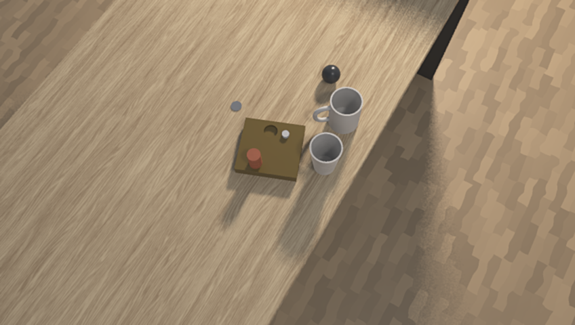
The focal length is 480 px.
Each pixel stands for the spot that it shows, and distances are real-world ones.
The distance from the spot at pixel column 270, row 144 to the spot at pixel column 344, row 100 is 18.7 cm.
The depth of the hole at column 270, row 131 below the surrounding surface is 0.8 cm.
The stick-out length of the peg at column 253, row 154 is 4.5 cm.
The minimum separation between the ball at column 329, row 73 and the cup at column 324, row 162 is 16.5 cm.
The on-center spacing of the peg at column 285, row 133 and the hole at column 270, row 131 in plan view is 3.4 cm.
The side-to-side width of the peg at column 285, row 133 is 1.5 cm.
